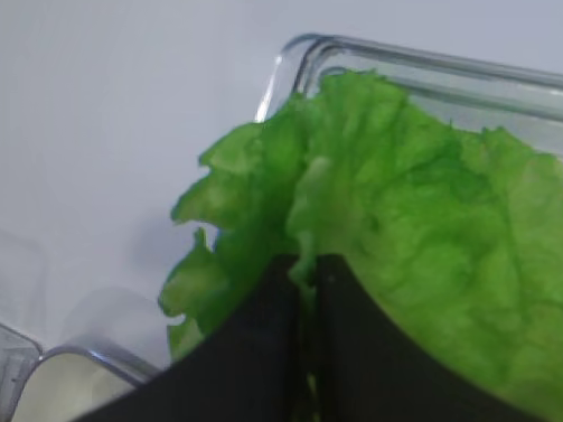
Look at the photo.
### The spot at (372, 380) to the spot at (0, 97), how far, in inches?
Looks like 12.0 in.

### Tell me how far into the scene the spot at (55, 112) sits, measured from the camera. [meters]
Its depth is about 0.291 m.

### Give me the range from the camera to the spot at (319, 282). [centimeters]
It's roughly 10.5 cm from the lens.

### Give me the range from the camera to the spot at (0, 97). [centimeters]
It's about 31.1 cm away.

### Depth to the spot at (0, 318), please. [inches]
11.4 in.

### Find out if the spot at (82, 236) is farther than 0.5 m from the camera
no

